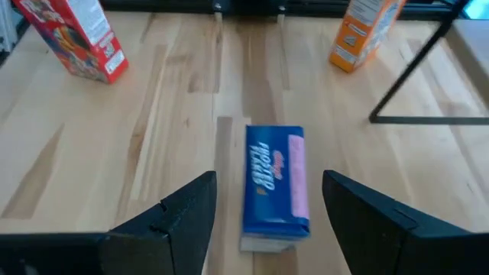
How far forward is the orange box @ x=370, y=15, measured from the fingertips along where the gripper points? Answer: 24 cm
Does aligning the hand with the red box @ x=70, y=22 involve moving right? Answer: No
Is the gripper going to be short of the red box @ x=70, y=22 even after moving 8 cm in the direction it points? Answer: Yes
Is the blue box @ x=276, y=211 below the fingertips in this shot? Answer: Yes
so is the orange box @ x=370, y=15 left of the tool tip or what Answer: No
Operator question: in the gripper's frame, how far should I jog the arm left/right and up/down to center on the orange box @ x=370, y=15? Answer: Right: 14 cm, up: 9 cm
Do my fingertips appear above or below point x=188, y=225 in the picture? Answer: Above
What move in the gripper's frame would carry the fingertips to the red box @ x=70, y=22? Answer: Left: 21 cm, up: 8 cm, forward: 20 cm
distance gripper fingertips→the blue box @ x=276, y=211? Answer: 4 cm
